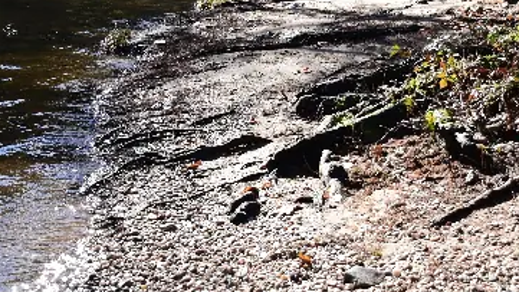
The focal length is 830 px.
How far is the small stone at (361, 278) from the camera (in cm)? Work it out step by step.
Endpoints: (342, 275), (385, 275)
Real size ≈ 20.9 cm
Size in pixels = 385 − 342 = 43 px
Distance = focal length × real size ÷ size in pixels = 830 × 20.9 ÷ 43 = 403.4 cm
